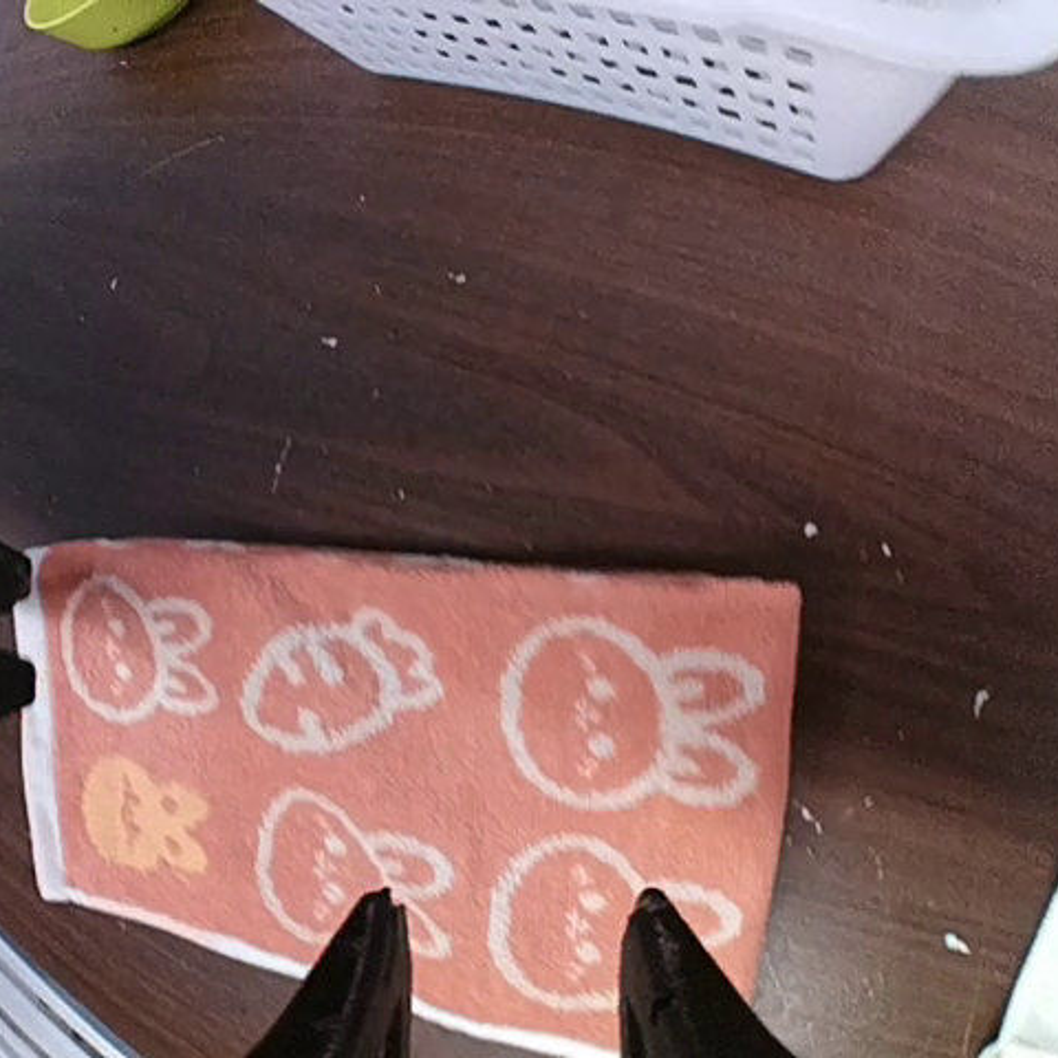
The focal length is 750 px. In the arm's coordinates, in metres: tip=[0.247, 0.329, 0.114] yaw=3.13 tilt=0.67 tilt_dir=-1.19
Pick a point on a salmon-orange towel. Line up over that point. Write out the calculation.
Salmon-orange towel: at (272, 732)
Going straight down, the gripper lands at: (618, 808)
Error right in the picture: about -0.101 m
Error up in the picture: about 0.017 m
Picture right, in the arm's axes = (cos(yaw), sin(yaw)) = (cos(3.13), sin(3.13)) = (-1.000, 0.012)
Picture up, in the arm's axes = (-sin(yaw), cos(yaw)) = (-0.012, -1.000)
Move = error right * picture right + error up * picture up = -0.101 * (-1.000, 0.012) + 0.017 * (-0.012, -1.000) = (0.101, -0.018) m
Target = tip + move = (0.247, 0.329) + (0.101, -0.018) = (0.348, 0.311) m
Distance to move = sqrt(0.101^2 + (-0.018)^2) = 0.103 m
Lined up to begin with (within 0.02 m)? 0.103 >= 0.02, so no
